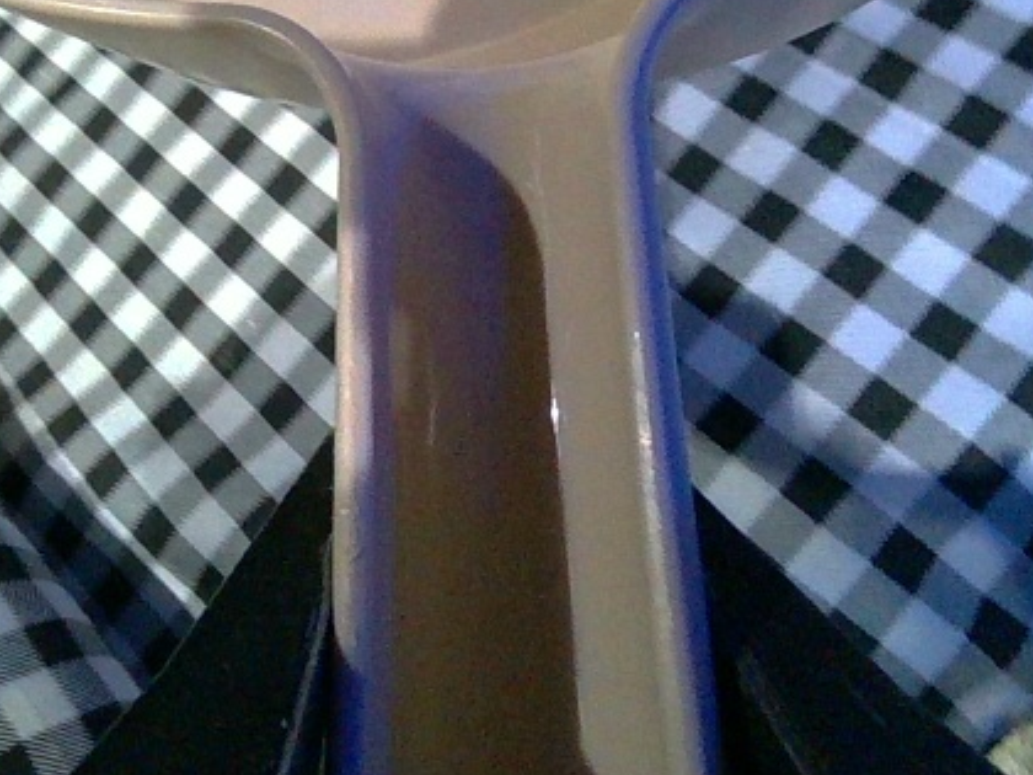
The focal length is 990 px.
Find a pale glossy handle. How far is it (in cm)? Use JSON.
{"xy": [495, 439], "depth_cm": 9.0}
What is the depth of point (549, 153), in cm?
9.8
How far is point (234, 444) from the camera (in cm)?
23.5
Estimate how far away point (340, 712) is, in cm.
7.2
